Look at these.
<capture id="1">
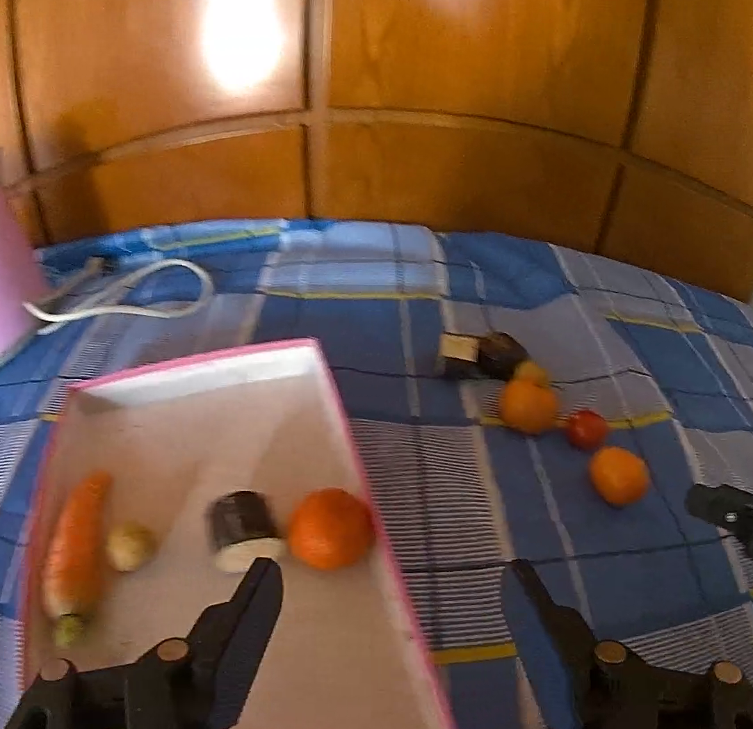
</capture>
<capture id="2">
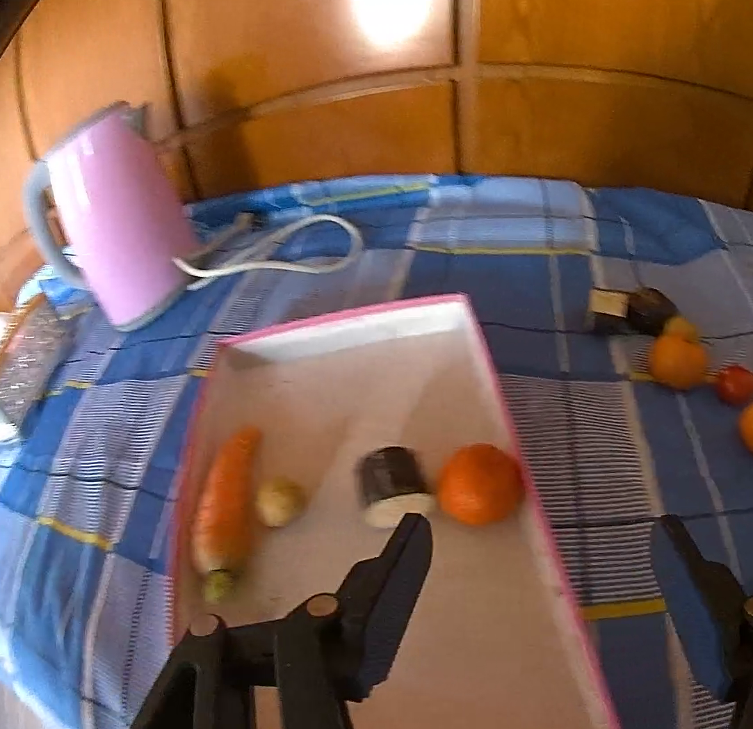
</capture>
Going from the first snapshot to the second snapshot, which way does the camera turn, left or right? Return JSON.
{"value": "left"}
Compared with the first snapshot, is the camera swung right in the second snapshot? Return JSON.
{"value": "no"}
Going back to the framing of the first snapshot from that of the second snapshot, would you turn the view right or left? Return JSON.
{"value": "right"}
